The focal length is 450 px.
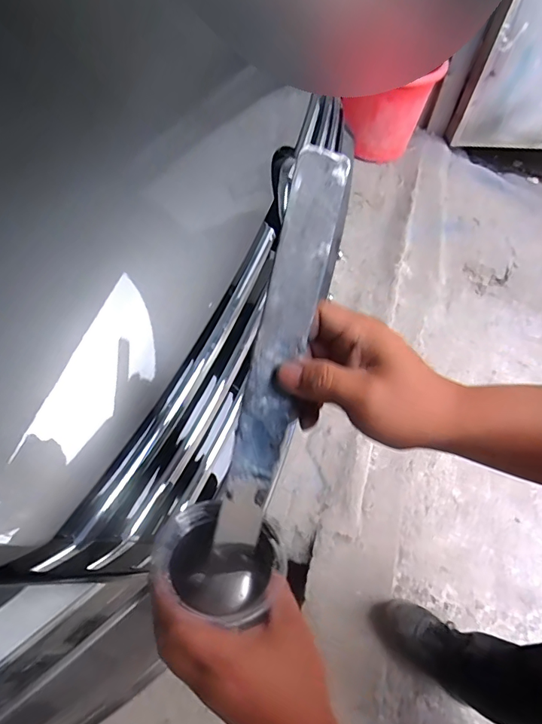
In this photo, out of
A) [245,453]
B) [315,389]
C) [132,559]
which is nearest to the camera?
[315,389]

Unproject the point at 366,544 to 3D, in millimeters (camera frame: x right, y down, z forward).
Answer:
(229, 439, 1049)

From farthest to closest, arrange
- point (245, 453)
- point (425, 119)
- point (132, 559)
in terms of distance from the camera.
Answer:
point (425, 119), point (132, 559), point (245, 453)

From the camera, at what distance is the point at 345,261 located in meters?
1.617

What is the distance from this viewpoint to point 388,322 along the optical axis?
1.387 m

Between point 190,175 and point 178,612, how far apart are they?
1.523m

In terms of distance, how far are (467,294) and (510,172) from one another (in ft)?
4.430

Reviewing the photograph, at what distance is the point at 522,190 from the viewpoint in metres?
2.231

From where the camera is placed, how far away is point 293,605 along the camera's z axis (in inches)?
12.15

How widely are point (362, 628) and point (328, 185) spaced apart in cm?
97.0

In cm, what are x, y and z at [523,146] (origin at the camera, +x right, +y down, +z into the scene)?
(126.2, -106.5, 229.9)

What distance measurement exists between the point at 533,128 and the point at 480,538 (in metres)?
2.027

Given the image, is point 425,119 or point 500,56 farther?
point 425,119

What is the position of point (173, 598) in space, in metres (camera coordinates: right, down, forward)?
(-0.064, 0.155, 0.284)

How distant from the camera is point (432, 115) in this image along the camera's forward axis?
2128mm

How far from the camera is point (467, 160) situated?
89.44 inches

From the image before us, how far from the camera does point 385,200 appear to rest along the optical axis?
1.843 meters

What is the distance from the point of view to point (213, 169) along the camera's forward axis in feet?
4.874

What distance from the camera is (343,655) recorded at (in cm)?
90.4

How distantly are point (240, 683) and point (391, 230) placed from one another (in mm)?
1746

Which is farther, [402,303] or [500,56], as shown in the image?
[500,56]

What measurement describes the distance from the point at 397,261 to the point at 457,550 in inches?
40.15

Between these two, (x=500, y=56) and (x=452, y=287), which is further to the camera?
(x=500, y=56)
